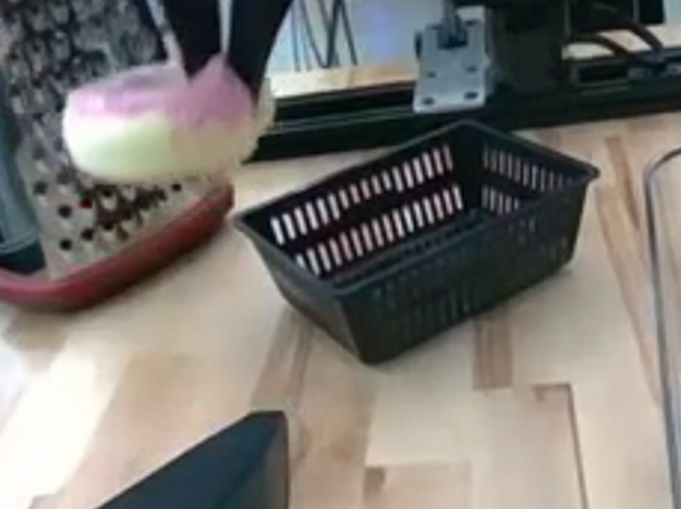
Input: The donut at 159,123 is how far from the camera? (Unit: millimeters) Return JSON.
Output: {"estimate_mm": 317}
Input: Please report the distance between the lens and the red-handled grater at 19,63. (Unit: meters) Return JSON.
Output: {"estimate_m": 0.486}
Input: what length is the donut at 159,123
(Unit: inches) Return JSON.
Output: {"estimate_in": 2.7}
